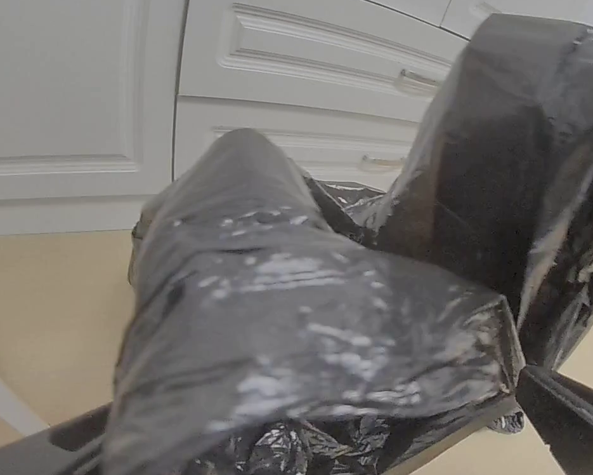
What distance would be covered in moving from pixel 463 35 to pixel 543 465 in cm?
76.1

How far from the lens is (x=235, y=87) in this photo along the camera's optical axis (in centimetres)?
45.0

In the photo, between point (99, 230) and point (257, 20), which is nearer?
point (257, 20)

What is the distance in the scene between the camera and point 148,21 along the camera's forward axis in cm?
35.5

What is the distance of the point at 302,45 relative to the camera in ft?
1.402

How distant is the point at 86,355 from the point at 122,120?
323mm

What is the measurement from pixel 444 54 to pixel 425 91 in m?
0.076

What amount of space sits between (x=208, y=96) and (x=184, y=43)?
83 millimetres

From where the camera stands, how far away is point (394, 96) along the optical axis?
0.532m

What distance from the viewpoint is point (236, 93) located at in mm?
456

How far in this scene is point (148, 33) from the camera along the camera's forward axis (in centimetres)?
36.7

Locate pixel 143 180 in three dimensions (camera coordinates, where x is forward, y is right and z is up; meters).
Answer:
(0.517, -0.250, 0.088)

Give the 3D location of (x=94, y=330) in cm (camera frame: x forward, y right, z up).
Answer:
(43.9, -29.1, -13.3)

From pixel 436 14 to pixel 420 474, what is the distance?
70.3 centimetres

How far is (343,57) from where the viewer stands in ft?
1.494

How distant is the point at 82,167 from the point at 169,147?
140 millimetres

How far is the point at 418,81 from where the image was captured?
0.513 meters

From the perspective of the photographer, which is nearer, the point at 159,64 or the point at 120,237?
the point at 159,64

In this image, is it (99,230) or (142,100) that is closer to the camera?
(142,100)

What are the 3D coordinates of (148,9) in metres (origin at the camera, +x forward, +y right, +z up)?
(0.343, -0.196, 0.273)

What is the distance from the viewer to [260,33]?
1.313 feet
